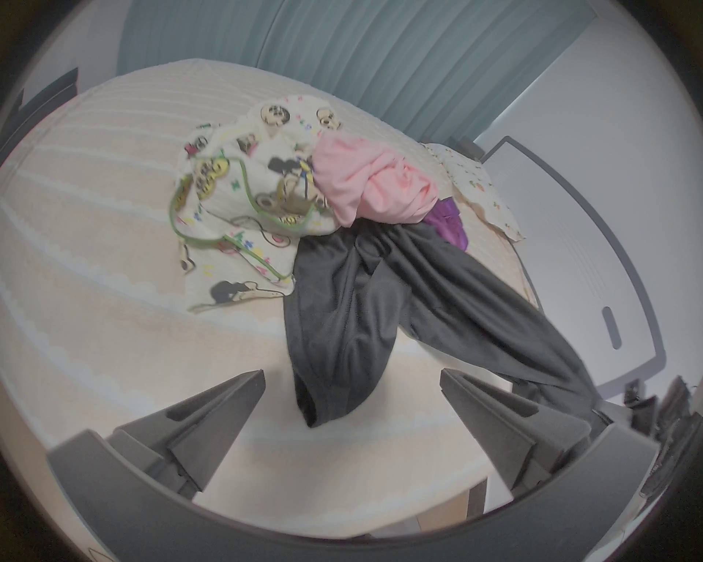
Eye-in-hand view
Prompt: Does point (x=281, y=182) fall at a range of less than 9.1 inches from the camera? Answer in JSON.
Response: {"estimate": true}

Prompt: Point (x=514, y=218) is further than point (x=486, y=373) by how much (inches)? Answer in JSON.
Response: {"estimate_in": 19.9}

Prompt: Using depth, how far is point (x=180, y=331) from point (x=281, y=182) (inches)? Answer in JSON.
Response: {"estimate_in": 5.1}

Prompt: how far point (x=419, y=344) from point (x=514, y=218)
In inches, please. Answer in JSON.
Response: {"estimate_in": 38.8}

